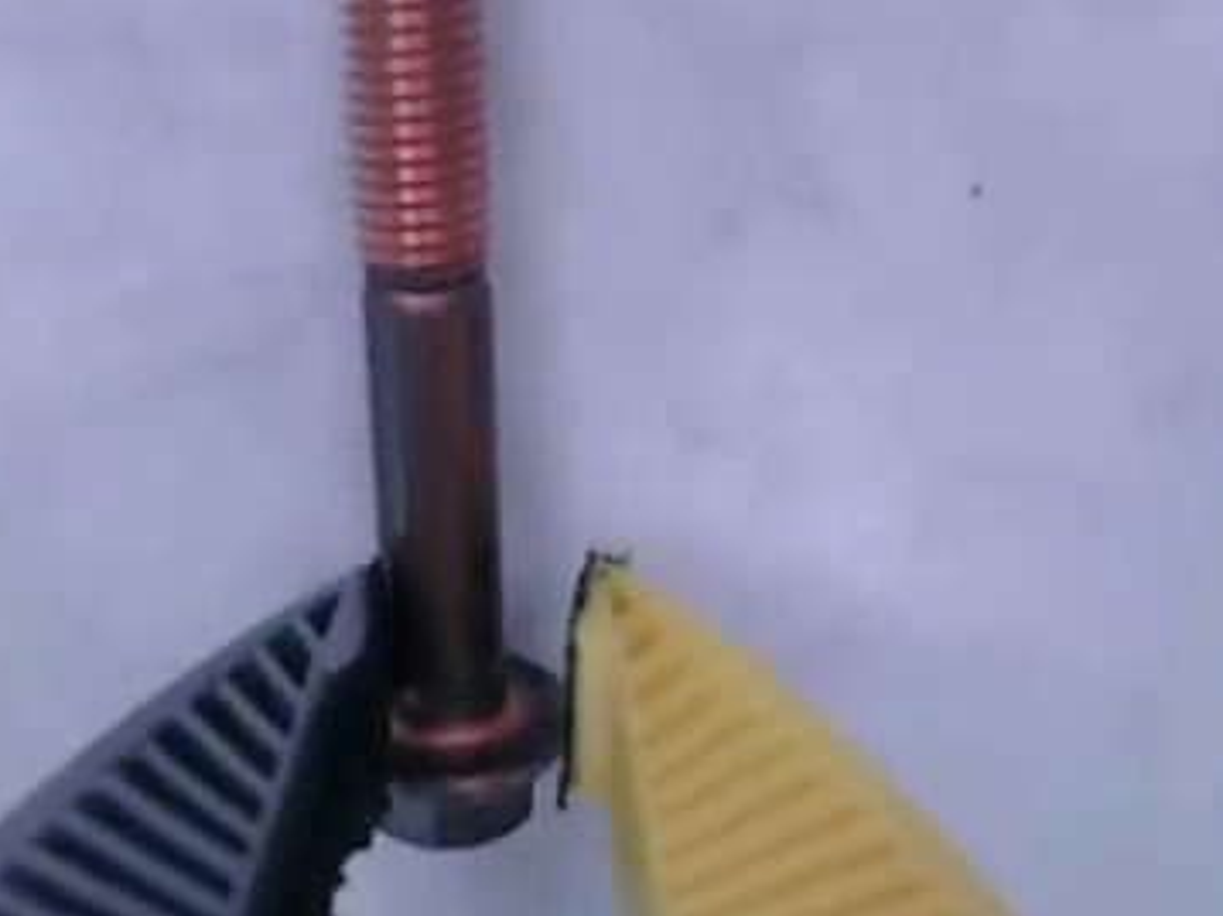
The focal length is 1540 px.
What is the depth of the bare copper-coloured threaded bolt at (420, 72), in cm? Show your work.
Physical size ≈ 1.0 cm
Edges: (346, 76), (479, 69)
Apparent size = √((479 − 346)² + (76 − 69)²) = 133 px
Distance = focal length × physical size ÷ apparent size = 1540 × 1.0 ÷ 133 = 11.6 cm
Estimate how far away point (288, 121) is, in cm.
12.5
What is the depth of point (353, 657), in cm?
11.7
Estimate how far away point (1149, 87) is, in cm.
13.3
